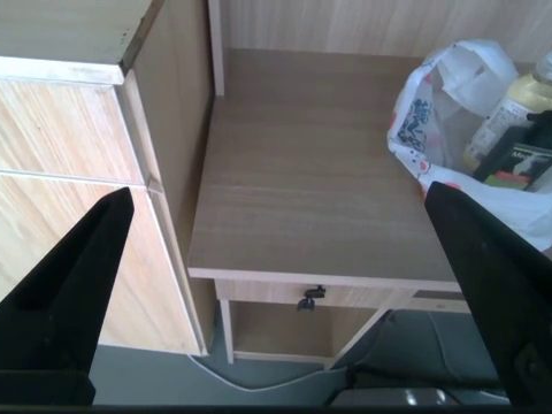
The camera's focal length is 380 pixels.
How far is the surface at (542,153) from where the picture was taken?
around 51.4cm
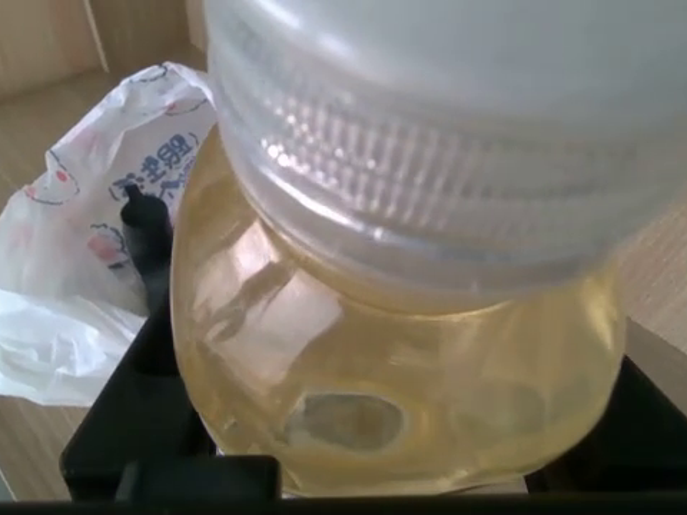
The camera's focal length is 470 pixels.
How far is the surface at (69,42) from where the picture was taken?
around 60.9cm
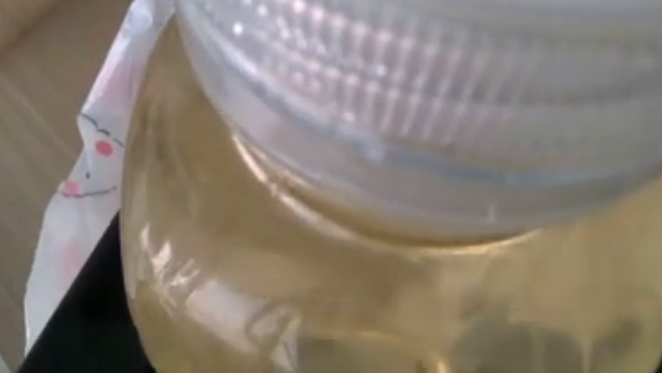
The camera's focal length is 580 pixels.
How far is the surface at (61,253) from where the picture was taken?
around 30.7cm
